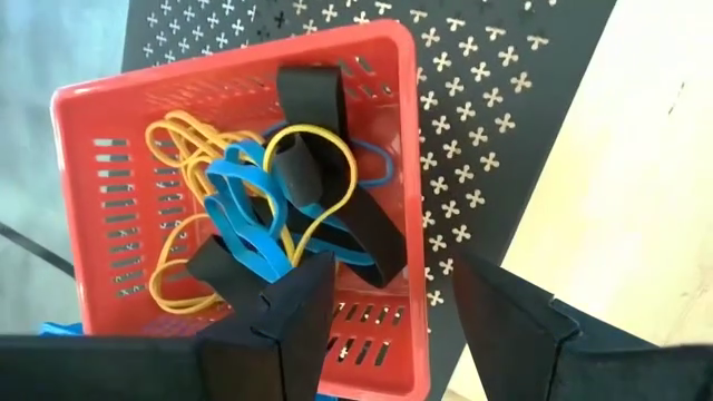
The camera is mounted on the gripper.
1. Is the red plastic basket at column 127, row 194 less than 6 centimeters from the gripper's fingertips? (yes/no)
No.
